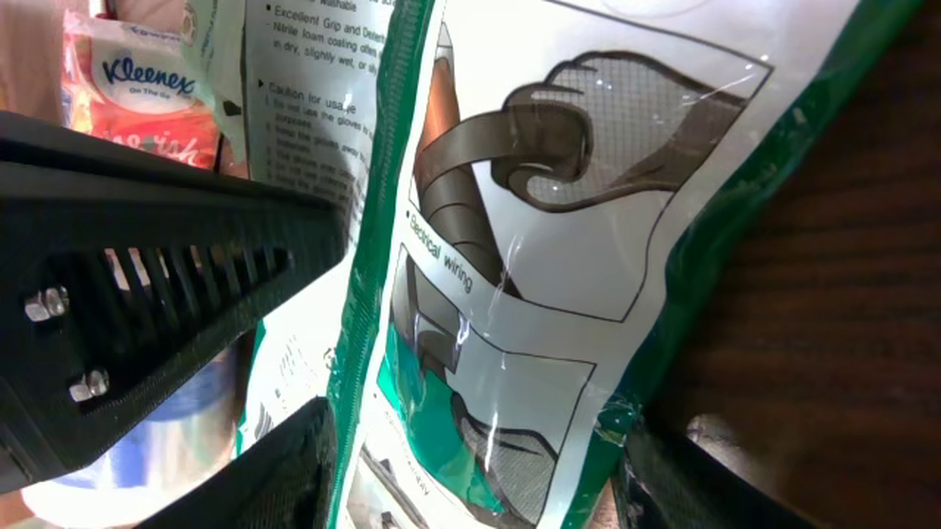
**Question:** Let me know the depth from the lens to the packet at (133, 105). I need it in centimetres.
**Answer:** 17.5

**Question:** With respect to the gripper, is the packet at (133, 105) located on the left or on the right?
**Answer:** left

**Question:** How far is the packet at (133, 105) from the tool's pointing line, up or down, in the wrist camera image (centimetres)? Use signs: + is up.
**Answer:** +5.2

